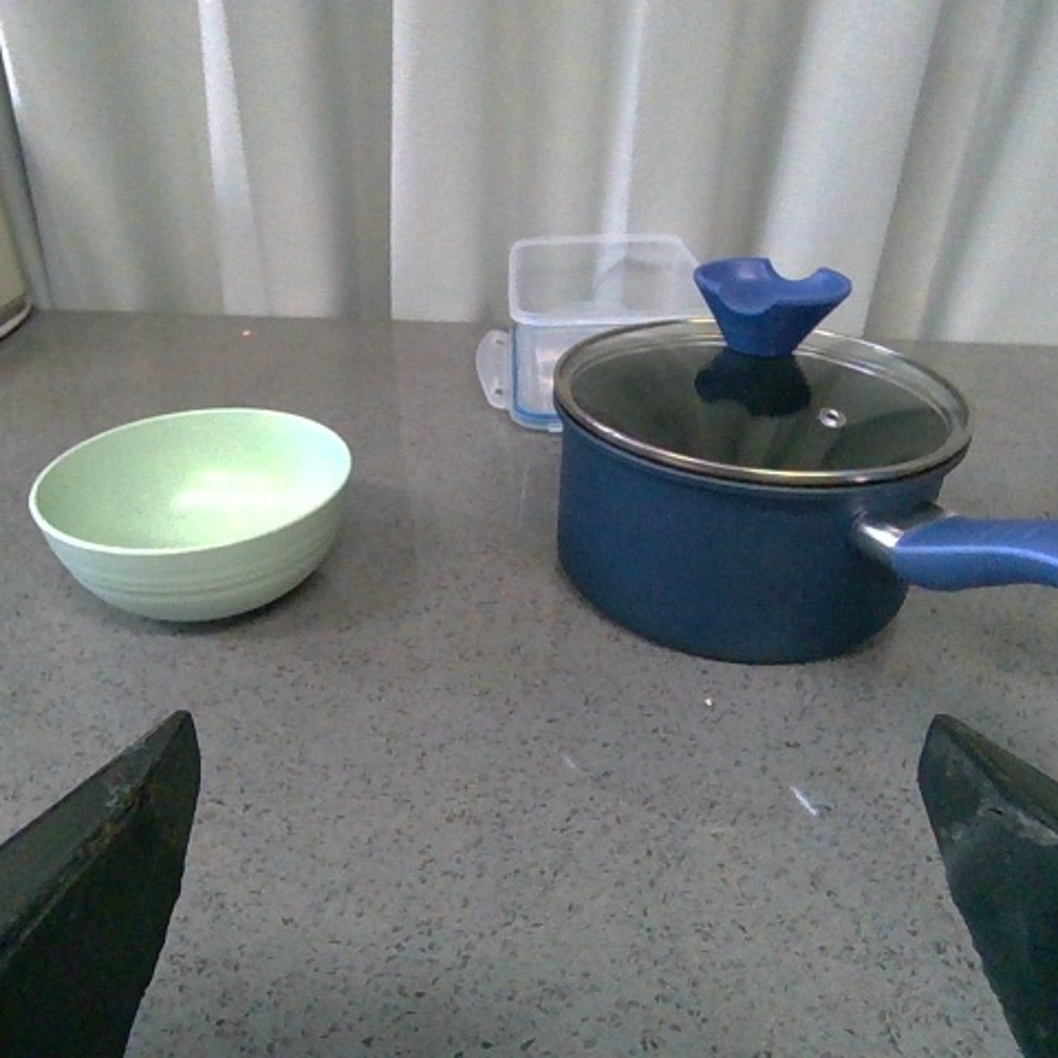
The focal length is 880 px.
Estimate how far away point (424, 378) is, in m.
0.634
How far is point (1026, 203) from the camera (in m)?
0.660
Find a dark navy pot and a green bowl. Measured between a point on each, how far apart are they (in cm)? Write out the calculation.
Dark navy pot: at (761, 490), depth ≈ 30.6 cm
Green bowl: at (190, 512), depth ≈ 43.0 cm
Gap across the image ≈ 23.9 cm
Depth gap = 43.0 - 30.6 = 12.4 cm
Total distance = sqrt(gap across the image^2 + depth gap^2) = sqrt(23.9^2 + 12.4^2) = 26.9 cm
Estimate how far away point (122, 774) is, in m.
0.085
